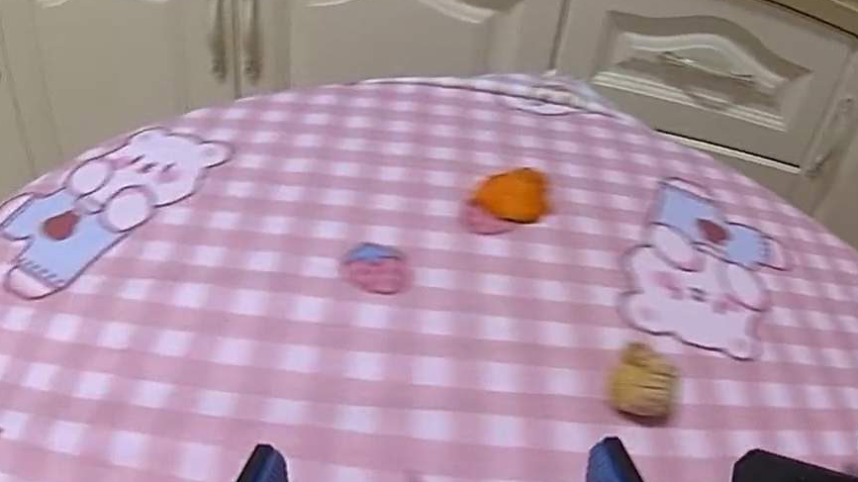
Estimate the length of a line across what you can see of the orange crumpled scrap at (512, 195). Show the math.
Physical size ≈ 3.8 cm
Edge pixels: (471, 195), (549, 195)
Apparent size = 549 − 471 = 78 px
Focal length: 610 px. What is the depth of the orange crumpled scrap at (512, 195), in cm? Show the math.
Distance from the camera = focal length × physical size / apparent size = 610 × 3.8 / 78 = 29.7 cm
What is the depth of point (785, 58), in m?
0.661
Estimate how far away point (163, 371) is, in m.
0.202
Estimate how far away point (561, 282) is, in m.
0.258
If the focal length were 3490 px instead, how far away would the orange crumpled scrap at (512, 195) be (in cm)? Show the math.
Distance from the camera = focal length × physical size / apparent size = 3490 × 3.8 / 78 = 170.0 cm
